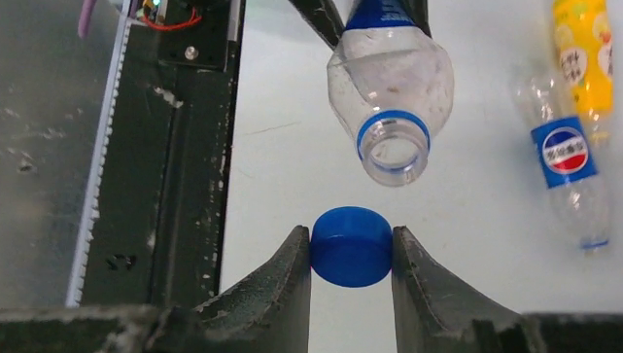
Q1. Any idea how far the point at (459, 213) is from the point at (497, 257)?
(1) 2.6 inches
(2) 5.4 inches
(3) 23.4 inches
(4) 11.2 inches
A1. 1

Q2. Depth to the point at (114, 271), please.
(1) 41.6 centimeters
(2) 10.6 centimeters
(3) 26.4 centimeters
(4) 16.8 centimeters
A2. 1

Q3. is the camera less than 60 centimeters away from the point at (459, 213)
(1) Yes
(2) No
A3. 1

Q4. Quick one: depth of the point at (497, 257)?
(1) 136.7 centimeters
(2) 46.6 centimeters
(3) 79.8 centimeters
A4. 2

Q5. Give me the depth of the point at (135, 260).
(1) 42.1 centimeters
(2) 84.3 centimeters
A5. 1

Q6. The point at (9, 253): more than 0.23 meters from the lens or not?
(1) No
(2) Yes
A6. 2

